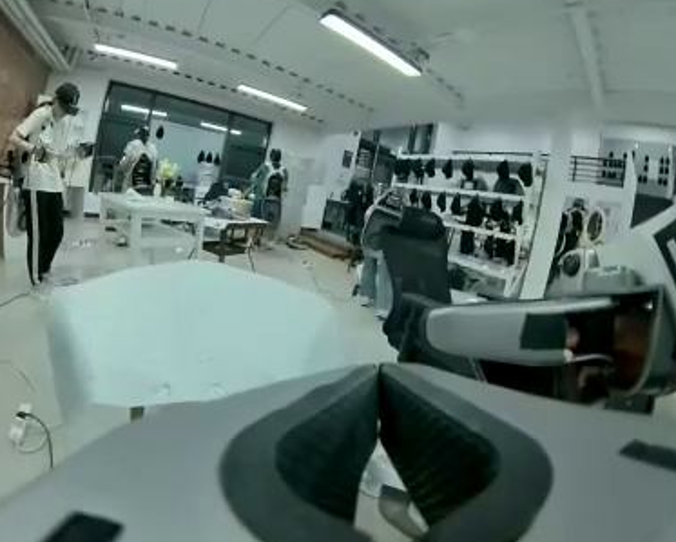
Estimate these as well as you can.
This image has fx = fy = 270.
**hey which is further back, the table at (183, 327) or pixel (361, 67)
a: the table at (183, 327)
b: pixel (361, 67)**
b

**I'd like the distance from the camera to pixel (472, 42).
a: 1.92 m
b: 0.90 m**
a

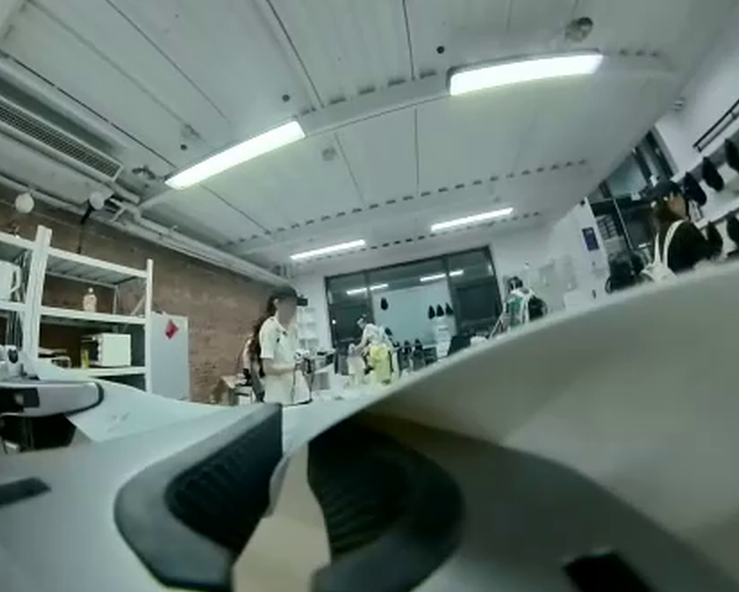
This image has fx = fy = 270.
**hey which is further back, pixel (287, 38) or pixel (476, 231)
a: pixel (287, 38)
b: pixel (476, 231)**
b

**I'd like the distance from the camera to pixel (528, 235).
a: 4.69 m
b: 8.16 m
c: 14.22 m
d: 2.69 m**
a

